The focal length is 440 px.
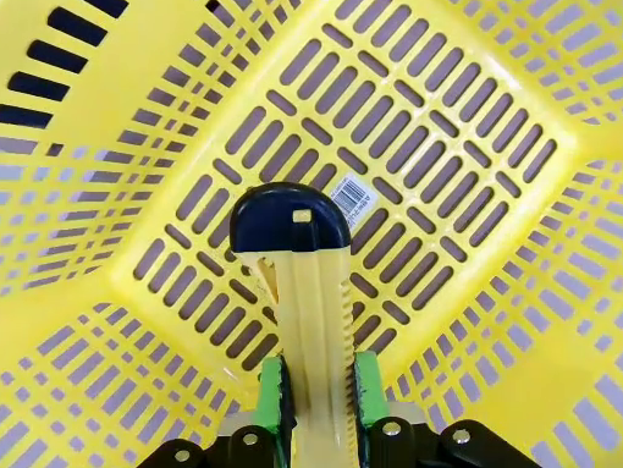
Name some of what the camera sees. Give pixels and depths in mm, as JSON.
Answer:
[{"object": "long yellow utility knife", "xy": [315, 307], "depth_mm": 129}]

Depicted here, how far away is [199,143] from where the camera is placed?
26.9cm

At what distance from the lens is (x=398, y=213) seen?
10.66 inches

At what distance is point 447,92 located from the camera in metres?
0.261

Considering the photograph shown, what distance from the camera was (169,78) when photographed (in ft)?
0.643

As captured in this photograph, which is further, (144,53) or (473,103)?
(473,103)

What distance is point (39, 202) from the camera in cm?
17.1

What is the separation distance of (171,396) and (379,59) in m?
0.244

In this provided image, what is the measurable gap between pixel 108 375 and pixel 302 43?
0.233 meters

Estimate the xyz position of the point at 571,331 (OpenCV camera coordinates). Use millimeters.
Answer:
(121, 43, 177)

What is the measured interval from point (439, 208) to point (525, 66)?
10.6 centimetres

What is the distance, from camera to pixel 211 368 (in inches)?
11.53

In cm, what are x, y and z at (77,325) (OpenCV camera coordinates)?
(-14.3, 5.4, 24.0)

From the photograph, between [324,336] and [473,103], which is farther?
[473,103]

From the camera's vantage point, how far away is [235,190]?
276 millimetres

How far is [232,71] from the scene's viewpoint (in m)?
0.242

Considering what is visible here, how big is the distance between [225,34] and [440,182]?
0.155 m

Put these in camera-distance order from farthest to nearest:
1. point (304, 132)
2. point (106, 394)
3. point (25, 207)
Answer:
point (304, 132)
point (106, 394)
point (25, 207)
